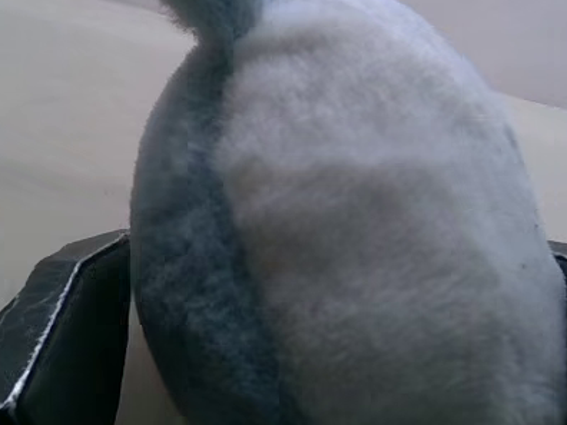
Input: Along the viewing direction, how far away is the pale grey plush toy at pixel (x=351, y=245) (inches)? Leave out the unit.
Output: 2.7
Input: How far away from the viewer does the spot at (x=278, y=145) sit (inches)? Leave out the unit.
Output: 2.9
Input: how far away is the spot at (x=544, y=286) from the camera in this shot
I need it in inches. Leave out the unit.
Output: 2.9
Input: What distance separates the spot at (x=448, y=146) from the camera (inches)? Leave out the unit.
Output: 2.9
Input: Is the spot at (x=328, y=29) less than 7 in out from the lens? True or false?
Output: True.
Input: Tell me the distance from the viewpoint to the spot at (x=246, y=261). I need it in inches. Leave out the unit.
Output: 2.8
Input: Distance of the spot at (x=458, y=348) from camera < 1 in? True or false?
Output: False.
Input: How far is the spot at (x=430, y=422) from me, looking through this camera (inches)? Leave out the unit.
Output: 2.7
